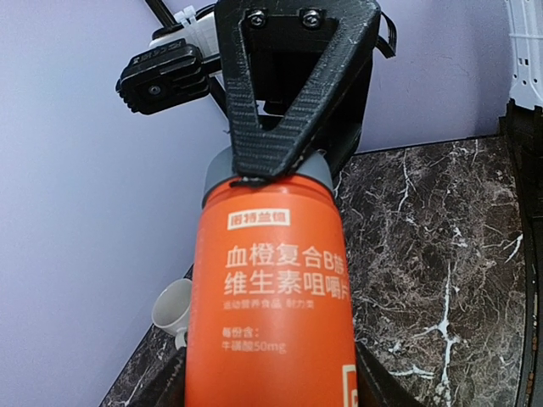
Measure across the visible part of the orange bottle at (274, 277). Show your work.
True size: about 4.6 cm
Edge pixels: (193, 277), (347, 277)
Size in the image = 347 - 193 = 154 px
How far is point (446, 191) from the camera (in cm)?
45.8
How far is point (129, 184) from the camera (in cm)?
65.0
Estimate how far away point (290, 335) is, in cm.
6.7
